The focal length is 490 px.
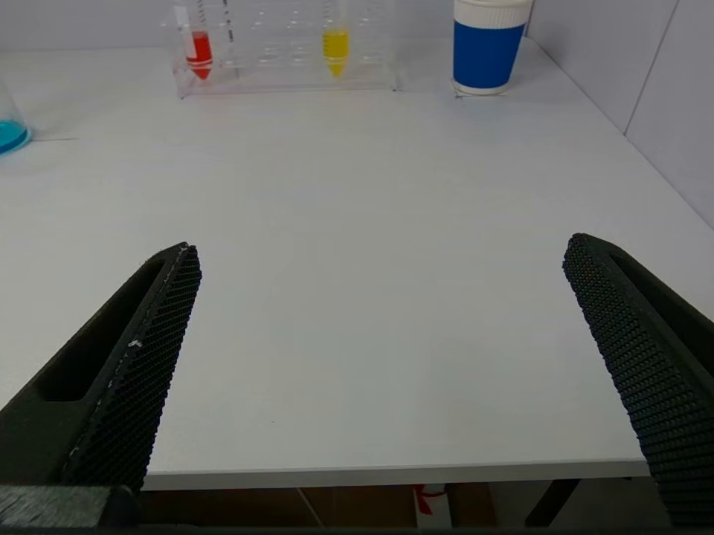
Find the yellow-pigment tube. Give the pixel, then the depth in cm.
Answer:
(334, 50), 50.5 cm

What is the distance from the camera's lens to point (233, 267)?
31.1 centimetres

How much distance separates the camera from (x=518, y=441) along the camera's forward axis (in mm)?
223

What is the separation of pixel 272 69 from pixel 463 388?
419mm

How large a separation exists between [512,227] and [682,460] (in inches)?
10.76

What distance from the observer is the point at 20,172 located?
403 millimetres

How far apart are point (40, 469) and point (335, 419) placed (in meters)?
0.177

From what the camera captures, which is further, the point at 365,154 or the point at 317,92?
the point at 317,92

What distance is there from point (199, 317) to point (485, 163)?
260 mm

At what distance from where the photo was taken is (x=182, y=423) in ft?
0.752

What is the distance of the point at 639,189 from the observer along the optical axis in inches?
14.76

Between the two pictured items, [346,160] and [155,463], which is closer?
[155,463]

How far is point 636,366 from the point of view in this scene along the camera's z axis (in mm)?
94

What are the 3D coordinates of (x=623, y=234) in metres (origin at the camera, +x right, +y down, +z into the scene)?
(0.182, -0.023, 0.334)

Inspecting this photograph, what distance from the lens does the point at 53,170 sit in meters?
0.405

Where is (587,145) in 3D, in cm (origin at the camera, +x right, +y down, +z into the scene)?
(20.0, -10.6, 42.5)

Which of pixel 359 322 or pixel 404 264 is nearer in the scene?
pixel 359 322

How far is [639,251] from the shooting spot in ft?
1.053
